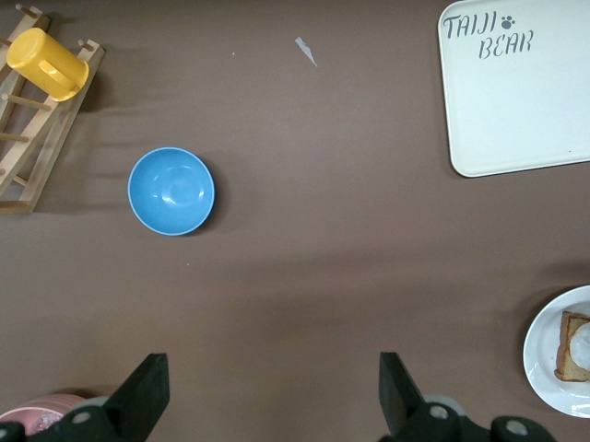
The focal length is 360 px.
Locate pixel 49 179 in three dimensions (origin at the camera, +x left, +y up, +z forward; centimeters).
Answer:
(42.2, 7.8, 60.0)

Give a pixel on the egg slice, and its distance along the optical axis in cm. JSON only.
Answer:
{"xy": [576, 345], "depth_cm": 55.7}

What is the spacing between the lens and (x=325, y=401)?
0.615 metres

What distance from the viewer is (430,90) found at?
0.554 metres

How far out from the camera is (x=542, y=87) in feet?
1.781

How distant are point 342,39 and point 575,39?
348mm

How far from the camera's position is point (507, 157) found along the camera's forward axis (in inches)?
21.88

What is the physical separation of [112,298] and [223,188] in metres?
0.277

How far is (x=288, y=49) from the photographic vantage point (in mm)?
558

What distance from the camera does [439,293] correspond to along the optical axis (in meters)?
0.586

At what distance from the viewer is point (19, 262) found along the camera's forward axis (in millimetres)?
619

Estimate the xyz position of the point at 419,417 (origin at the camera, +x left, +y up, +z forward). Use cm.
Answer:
(-3.5, -5.5, 10.2)

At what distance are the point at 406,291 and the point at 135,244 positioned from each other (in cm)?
46.2

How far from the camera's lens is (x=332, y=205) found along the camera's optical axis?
0.581m

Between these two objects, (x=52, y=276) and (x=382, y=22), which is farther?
(x=52, y=276)

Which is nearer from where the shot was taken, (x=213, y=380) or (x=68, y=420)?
(x=68, y=420)

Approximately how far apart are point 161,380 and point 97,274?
0.555 metres

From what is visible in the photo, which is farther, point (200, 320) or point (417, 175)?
point (200, 320)
